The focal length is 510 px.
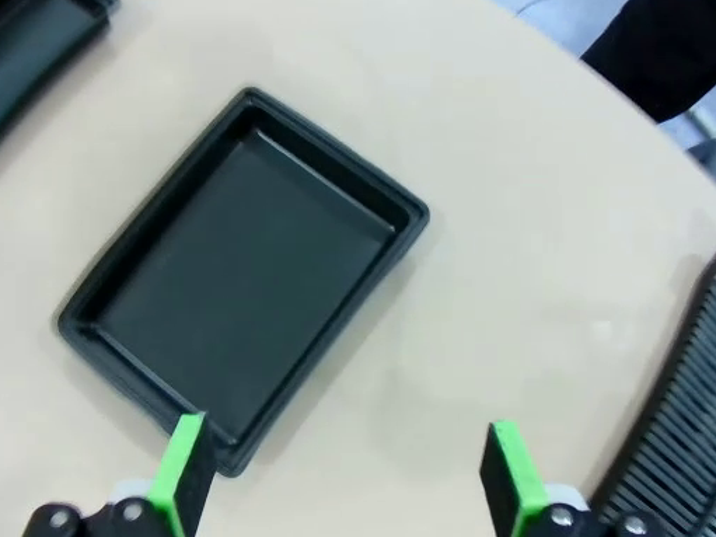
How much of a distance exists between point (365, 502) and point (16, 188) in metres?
0.316

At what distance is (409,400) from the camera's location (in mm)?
295

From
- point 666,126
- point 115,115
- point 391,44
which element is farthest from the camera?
point 666,126

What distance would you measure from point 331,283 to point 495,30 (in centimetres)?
25.0

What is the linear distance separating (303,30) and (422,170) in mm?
140

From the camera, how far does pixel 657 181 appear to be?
0.356 m

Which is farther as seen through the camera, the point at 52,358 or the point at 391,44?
the point at 391,44

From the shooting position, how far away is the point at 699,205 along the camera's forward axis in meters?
0.357

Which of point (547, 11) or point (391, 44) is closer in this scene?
point (391, 44)

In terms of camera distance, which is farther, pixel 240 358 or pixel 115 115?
pixel 115 115

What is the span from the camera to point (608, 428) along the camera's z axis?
306 millimetres

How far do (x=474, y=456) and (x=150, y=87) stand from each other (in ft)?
1.088

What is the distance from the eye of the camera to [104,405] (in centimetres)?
27.2

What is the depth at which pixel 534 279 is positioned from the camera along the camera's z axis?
32.3 centimetres

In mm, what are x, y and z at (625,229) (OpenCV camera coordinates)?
(202, -31, 341)

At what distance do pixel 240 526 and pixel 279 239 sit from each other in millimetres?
178

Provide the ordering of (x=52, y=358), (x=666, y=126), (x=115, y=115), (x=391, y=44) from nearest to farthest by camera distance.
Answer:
(x=52, y=358) → (x=115, y=115) → (x=391, y=44) → (x=666, y=126)

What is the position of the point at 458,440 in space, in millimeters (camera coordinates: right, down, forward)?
(63, 106, 293)

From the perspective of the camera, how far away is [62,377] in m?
0.271

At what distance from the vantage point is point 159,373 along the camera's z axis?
0.278 m

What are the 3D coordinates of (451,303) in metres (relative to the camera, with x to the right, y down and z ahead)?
(0.059, 0.022, 0.312)

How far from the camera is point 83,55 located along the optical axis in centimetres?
32.0

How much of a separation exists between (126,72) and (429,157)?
0.228m
